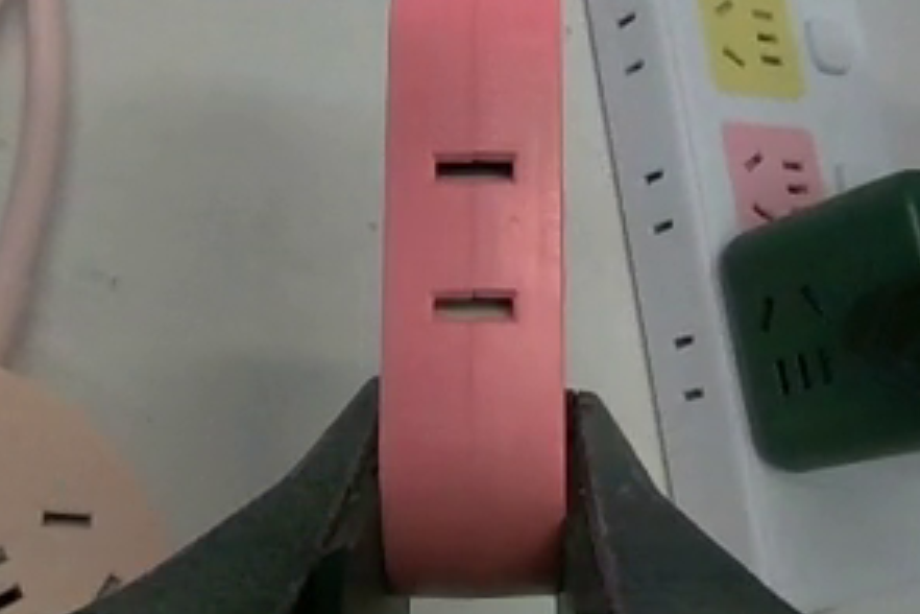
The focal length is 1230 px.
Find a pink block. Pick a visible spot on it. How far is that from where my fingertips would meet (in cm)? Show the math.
Where the fingertips would meet: pixel (494, 414), depth ~ 14.9 cm
Pink block: pixel (474, 418), depth ~ 10.8 cm
Ahead = object depth - fingertip depth = 10.8 - 14.9 = -4.1 cm
Right of the fingertips ~ 0.0 cm
Down from the fingertips ~ -0.4 cm
Total distance = sqrt(ahead**2 + right**2 + down**2) = sqrt((-4.1)**2 + 0.0**2 + (-0.4)**2) = 4.1 cm
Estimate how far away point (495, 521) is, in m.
0.100
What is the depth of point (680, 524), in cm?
10.0
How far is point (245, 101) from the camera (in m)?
0.262
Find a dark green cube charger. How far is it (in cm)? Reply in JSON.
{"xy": [830, 408], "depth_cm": 25.7}
